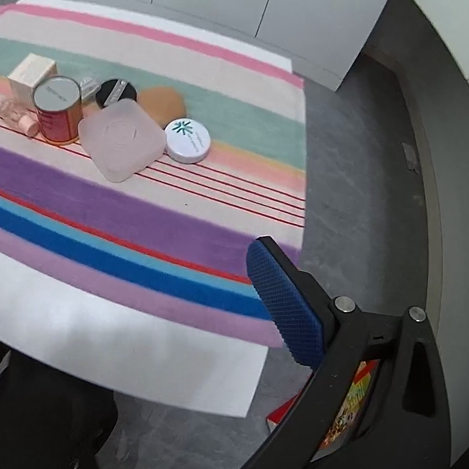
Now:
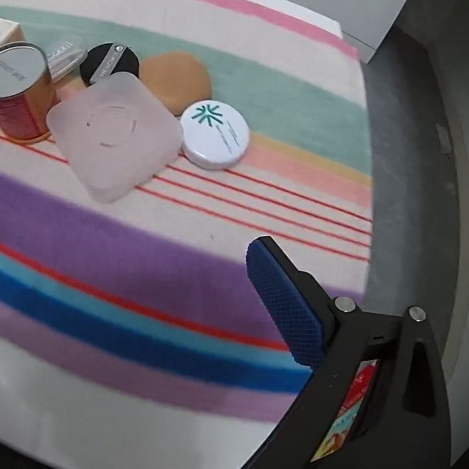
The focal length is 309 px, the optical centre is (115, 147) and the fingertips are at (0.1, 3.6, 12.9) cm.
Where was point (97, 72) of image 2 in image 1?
[109, 98]
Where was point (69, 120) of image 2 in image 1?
[91, 130]
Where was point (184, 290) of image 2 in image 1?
[169, 237]
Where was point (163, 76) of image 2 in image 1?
[153, 102]
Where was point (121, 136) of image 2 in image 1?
[126, 141]
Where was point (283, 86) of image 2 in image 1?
[240, 109]
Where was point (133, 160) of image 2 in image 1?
[134, 156]
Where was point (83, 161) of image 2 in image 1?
[101, 156]
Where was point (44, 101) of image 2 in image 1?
[77, 116]
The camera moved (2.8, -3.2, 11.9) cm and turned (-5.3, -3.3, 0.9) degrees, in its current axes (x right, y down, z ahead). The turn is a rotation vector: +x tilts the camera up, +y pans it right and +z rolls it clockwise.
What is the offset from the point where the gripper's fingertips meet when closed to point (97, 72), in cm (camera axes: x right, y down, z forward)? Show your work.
Match in image 1: (109, 98)
Lens distortion: small
Without the rotation = (109, 98) rotated by (5.3, 3.3, -0.9) degrees = (126, 68)
Shift in x = 126 - 97 = 29 px
Pixels from centre = 126 - 115 = 11 px
Depth = (focal length * move right - pixels from centre * move ahead) / shift = (309 * 2.8 - 11 * 11.9) / 29 = (865.2 - 130.9) / 29 = 734.3 / 29 = 25.3 cm
Right of the camera ≈ -1.5 cm
Down from the camera ≈ -6.3 cm
Offset = (right, down, depth) - fingertips = (-1.5, -6.3, 25.3) - (0.1, 3.6, 12.9) = (-1.6, -9.9, 12.4) cm
Between the fingers? no
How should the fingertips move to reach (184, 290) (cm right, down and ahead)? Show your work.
Match in image 1: (169, 237)
Lens distortion: too large to triangulate
Depth ≈ 18.6 cm
Right of the camera ≈ 4.6 cm
Down from the camera ≈ 9.4 cm
Offset = (right, down, depth) - fingertips = (4.6, 9.4, 18.6) - (0.1, 3.6, 12.9) = (4.5, 5.8, 5.7) cm
Between the fingers? no
